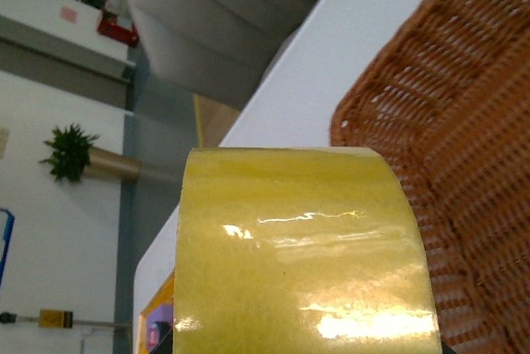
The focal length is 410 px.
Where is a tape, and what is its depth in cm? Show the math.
Position in the image: (307, 320)
Opposite edges: (174, 312), (435, 312)
Apparent span = 435 - 174 = 261 px
True span: about 4.7 cm
Distance from the camera = focal length * true span / apparent span = 410 * 4.7 / 261 = 7.4 cm
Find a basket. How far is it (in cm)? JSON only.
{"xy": [492, 188], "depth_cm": 28.0}
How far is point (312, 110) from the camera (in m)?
0.51
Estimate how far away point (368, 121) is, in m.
0.34
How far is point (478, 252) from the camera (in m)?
0.28
